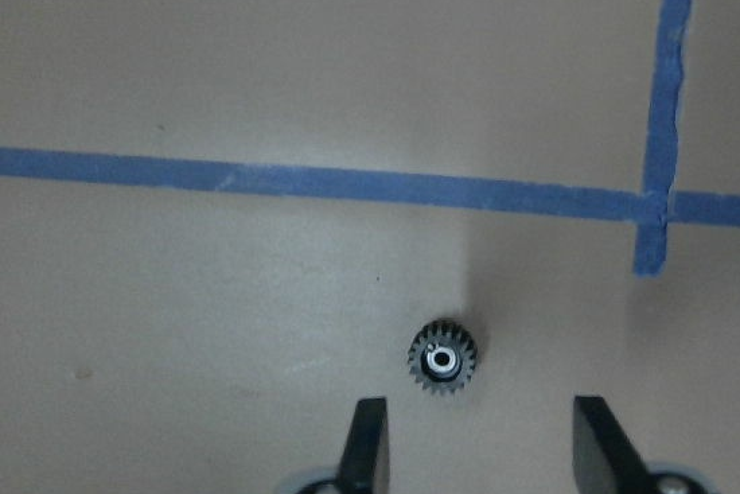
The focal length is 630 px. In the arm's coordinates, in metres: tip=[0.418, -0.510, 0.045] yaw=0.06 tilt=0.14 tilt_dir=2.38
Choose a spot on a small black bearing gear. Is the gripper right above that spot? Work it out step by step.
Small black bearing gear: at (444, 354)
Where the gripper would land: (484, 379)
Error right in the image: about -0.012 m
Error up in the image: about 0.010 m
Image right, in the arm's axes = (cos(yaw), sin(yaw)) = (cos(0.06), sin(0.06)) = (0.998, 0.060)
Image up, in the arm's axes = (-sin(yaw), cos(yaw)) = (-0.060, 0.998)
Move = error right * image right + error up * image up = -0.012 * (0.998, 0.060) + 0.010 * (-0.060, 0.998) = (-0.013, 0.009) m
New position = tip + move = (0.418, -0.510) + (-0.013, 0.009) = (0.405, -0.501) m
Distance to move = sqrt((-0.013)^2 + 0.009^2) = 0.016 m
Lined up (within 0.02 m)? 0.016 < 0.02, so yes
